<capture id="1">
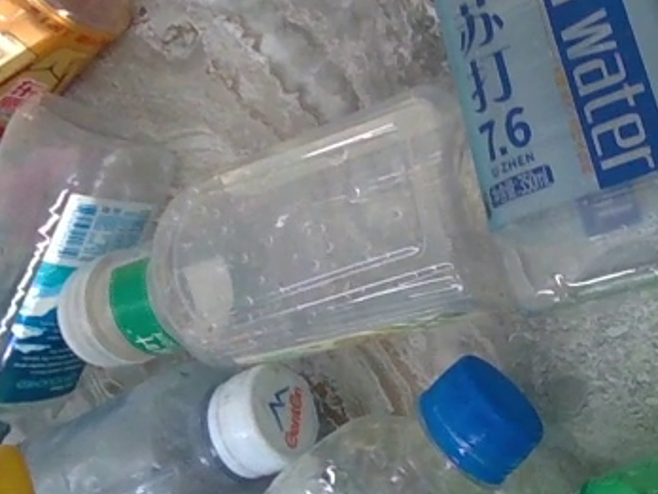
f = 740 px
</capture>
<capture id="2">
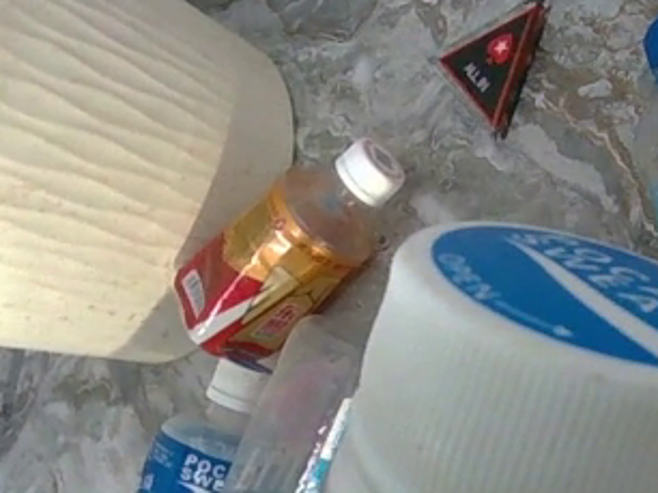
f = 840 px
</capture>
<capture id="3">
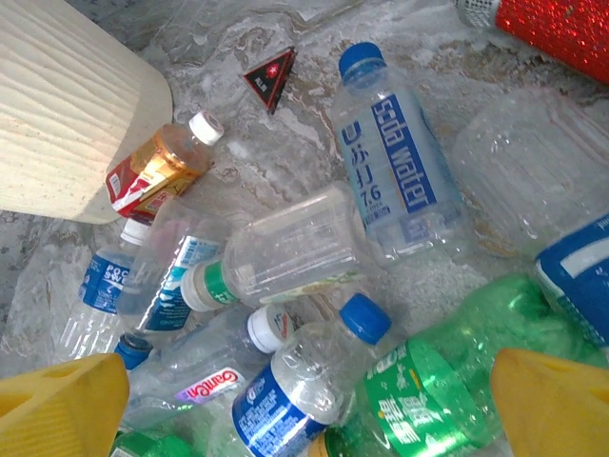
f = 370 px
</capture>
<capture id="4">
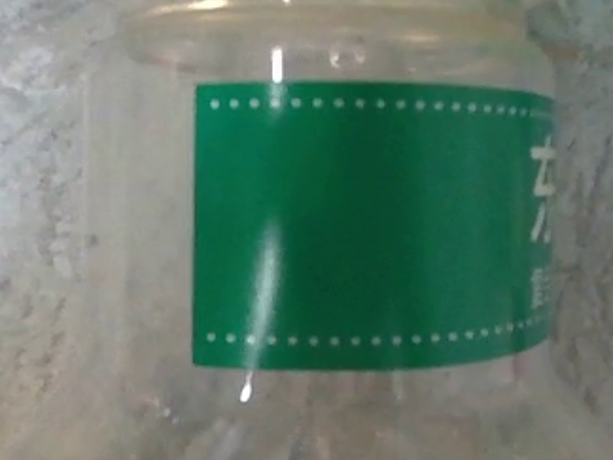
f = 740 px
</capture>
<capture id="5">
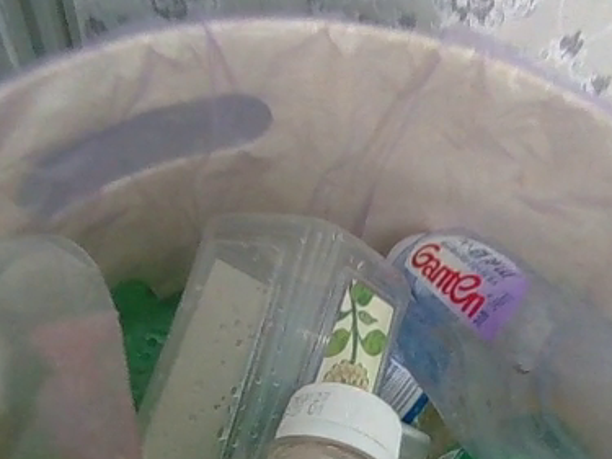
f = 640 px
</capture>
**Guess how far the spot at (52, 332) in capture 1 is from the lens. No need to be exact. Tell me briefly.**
Approximately 29 cm.

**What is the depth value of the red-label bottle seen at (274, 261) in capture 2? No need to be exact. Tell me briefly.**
Roughly 40 cm from the viewpoint.

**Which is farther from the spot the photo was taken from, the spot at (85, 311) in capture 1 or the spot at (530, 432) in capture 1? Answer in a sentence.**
That would be the spot at (85, 311) in capture 1.

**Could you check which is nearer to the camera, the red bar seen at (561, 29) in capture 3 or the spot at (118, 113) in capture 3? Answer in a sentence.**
That would be the red bar seen at (561, 29) in capture 3.

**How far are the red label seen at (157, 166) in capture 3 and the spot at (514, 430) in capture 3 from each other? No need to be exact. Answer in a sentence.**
That's roughly 34 cm.

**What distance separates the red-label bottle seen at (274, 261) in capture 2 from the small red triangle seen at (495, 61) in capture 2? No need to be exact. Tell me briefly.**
Just about 14 cm.

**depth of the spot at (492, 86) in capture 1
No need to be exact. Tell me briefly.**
17 cm.

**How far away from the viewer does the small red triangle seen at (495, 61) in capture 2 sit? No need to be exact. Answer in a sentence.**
I'd say 39 cm.

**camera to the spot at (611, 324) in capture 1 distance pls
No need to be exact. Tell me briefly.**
20 cm.

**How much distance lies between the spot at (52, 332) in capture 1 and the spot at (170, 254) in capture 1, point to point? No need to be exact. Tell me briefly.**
9 cm

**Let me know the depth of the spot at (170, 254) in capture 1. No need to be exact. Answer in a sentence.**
The camera is 22 cm from the spot at (170, 254) in capture 1.

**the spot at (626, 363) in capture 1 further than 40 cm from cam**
No

